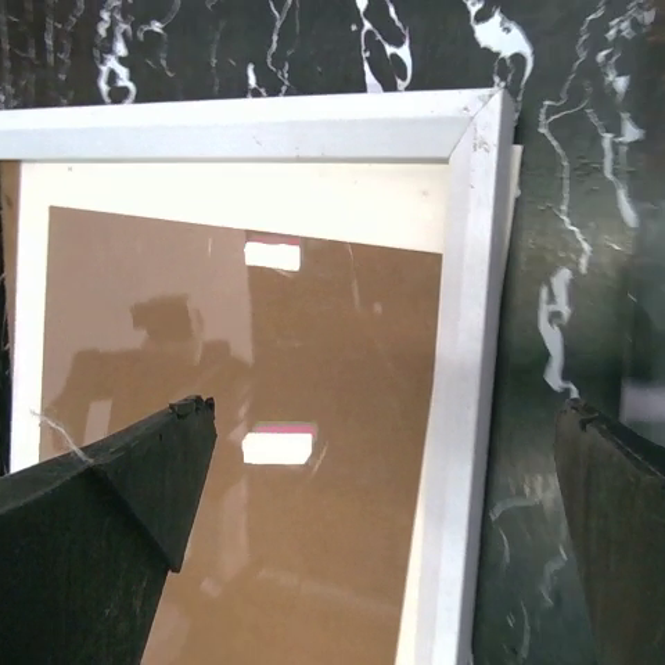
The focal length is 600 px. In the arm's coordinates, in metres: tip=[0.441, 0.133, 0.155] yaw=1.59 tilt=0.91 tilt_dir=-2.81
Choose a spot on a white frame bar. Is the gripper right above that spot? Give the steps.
White frame bar: at (448, 125)
Spot straight below the gripper: (481, 376)
Gap right in the image ≈ -0.012 m
Gap up in the image ≈ 0.100 m
Image right, in the arm's axes = (cos(yaw), sin(yaw)) = (cos(1.59), sin(1.59)) = (-0.019, 1.000)
Image up, in the arm's axes = (-sin(yaw), cos(yaw)) = (-1.000, -0.019)
Move = gap right × image right + gap up × image up = -0.012 × (-0.019, 1.000) + 0.100 × (-1.000, -0.019) = (-0.100, -0.014) m
New position = tip + move = (0.441, 0.133) + (-0.100, -0.014) = (0.341, 0.119) m
Distance to move = √((-0.100)² + (-0.014)²) = 0.101 m
Lined up (within 0.02 m)? 0.101 ≥ 0.02, so no
